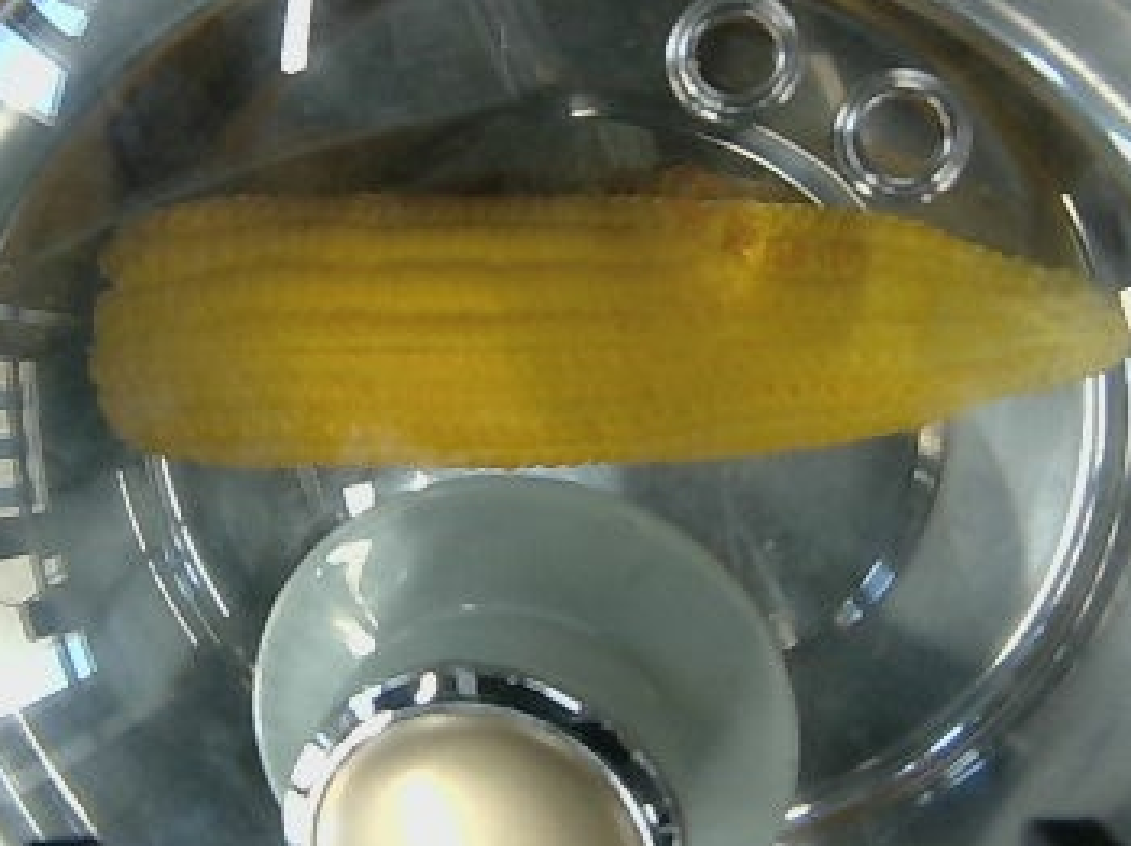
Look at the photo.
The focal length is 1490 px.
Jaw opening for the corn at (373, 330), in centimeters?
4 centimeters or so.
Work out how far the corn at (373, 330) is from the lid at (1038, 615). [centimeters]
My estimate is 13 centimeters.
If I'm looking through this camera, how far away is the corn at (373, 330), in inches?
Looks like 10 inches.
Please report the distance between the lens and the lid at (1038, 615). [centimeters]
Its depth is about 27 centimeters.
